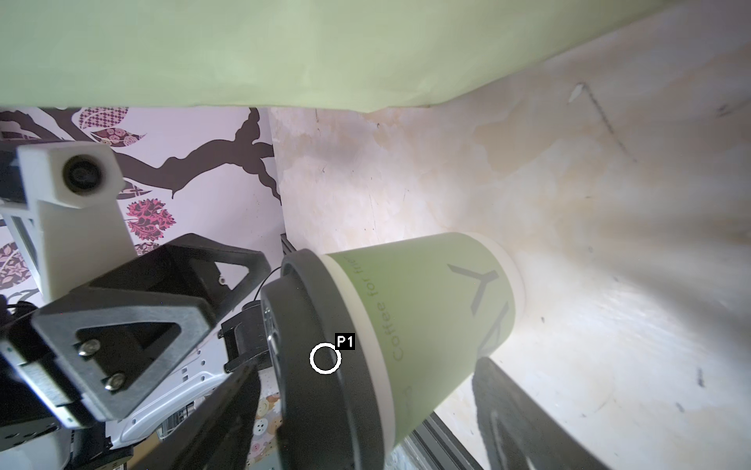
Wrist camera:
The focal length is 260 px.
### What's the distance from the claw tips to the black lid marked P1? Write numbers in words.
two centimetres

